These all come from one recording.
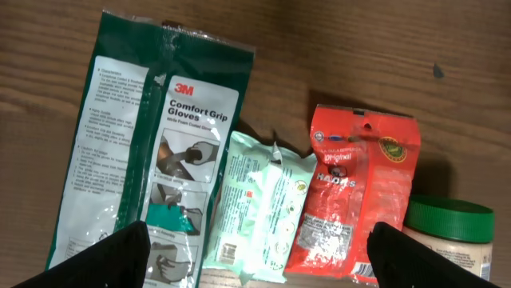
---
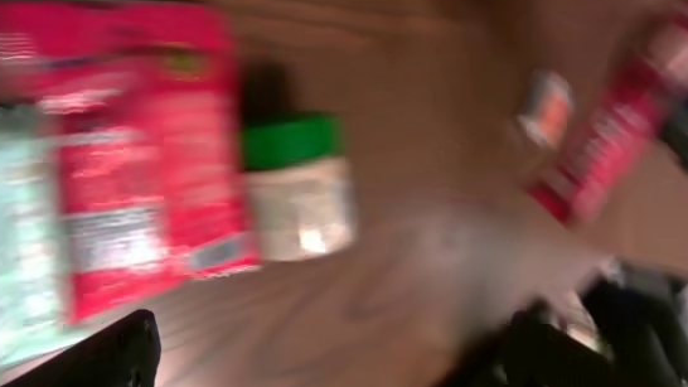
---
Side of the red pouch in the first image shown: right.
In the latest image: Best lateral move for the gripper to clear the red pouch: right.
